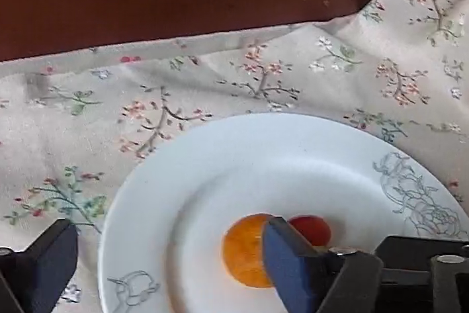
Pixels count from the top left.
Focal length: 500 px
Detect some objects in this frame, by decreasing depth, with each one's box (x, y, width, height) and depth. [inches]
1. red fruit: [288, 215, 43, 32]; 8.9 in
2. orange fruit: [222, 213, 51, 75]; 8.2 in

